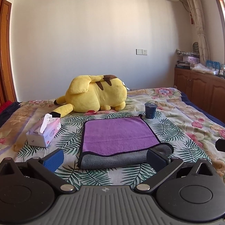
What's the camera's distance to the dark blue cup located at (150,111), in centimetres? 61.2 centimetres.
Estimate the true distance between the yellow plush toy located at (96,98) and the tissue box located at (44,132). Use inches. Roughly 15.8 inches in a straight line.
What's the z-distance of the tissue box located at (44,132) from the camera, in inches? 15.9 inches or so.
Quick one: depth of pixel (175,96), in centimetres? The camera is 100.4 centimetres from pixel (175,96).
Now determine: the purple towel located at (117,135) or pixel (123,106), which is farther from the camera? Pixel (123,106), it's more distant.
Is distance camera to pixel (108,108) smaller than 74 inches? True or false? True
